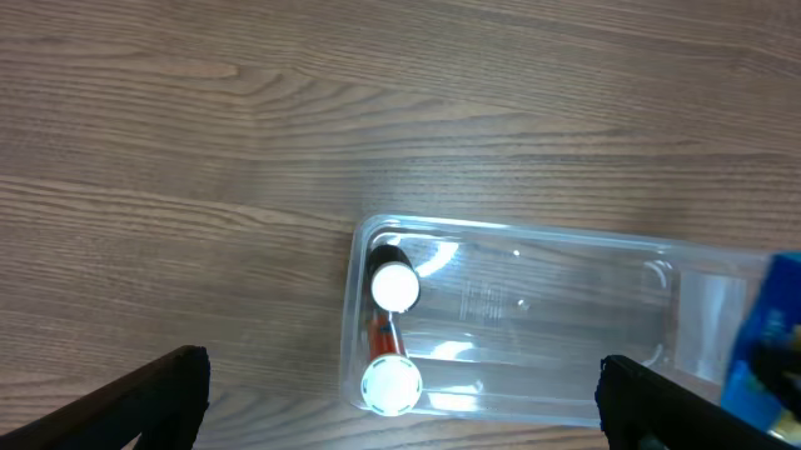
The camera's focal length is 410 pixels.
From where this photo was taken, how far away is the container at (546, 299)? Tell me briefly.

About 379 millimetres.

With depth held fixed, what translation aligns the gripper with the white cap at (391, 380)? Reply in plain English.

Needs 4 millimetres to the left and 68 millimetres down to point at the white cap at (391, 380).

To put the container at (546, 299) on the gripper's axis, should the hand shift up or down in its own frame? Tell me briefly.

You'd move down.

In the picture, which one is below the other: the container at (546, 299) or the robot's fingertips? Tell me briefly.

The robot's fingertips appear below the container at (546, 299) in the picture.

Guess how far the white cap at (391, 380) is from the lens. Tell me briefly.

Maybe 179 millimetres.

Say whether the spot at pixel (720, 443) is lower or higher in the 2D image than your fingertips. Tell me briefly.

In the 2D image, the spot at pixel (720, 443) appears lower than the fingertips.

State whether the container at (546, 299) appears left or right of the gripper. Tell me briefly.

Right, as far as I can tell.

